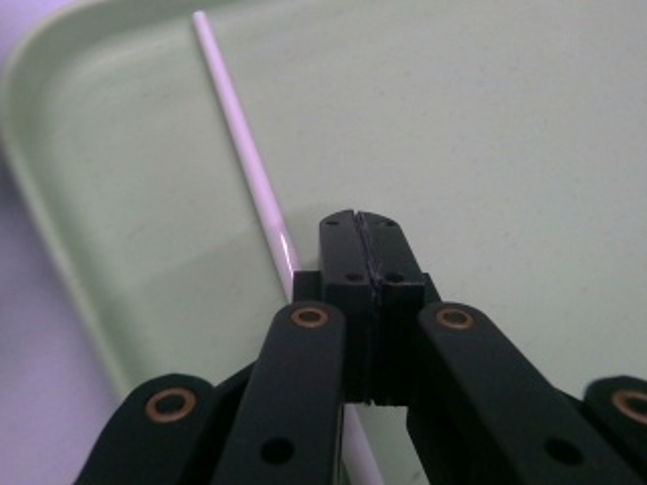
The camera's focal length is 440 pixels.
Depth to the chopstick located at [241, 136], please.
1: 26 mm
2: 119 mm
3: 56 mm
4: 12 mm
2

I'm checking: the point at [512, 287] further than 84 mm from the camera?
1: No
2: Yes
2

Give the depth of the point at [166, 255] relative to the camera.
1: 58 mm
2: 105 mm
2

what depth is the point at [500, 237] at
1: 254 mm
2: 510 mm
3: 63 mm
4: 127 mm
4

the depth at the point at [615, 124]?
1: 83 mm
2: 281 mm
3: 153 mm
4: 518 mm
3

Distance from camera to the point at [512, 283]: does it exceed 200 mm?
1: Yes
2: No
2

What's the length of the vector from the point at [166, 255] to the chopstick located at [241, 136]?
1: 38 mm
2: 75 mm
1

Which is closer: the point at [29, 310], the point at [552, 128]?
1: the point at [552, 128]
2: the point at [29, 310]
2

